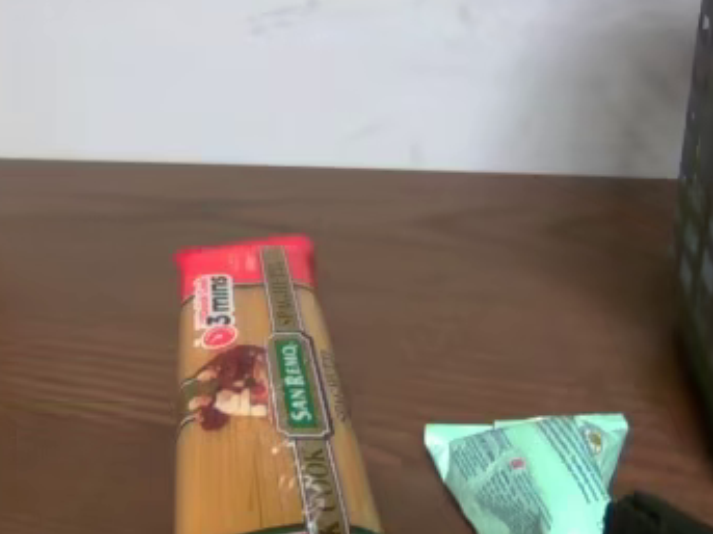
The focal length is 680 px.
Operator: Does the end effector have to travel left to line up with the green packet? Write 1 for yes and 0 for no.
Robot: 0
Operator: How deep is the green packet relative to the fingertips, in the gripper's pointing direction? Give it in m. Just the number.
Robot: 0.133
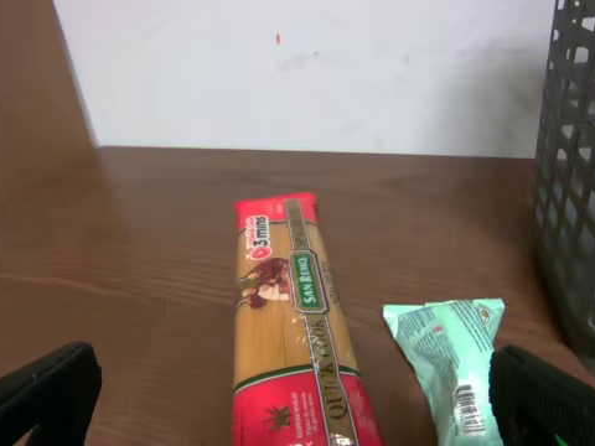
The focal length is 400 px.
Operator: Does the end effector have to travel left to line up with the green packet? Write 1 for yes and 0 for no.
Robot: 0
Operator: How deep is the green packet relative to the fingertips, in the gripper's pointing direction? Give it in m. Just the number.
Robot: 0.133
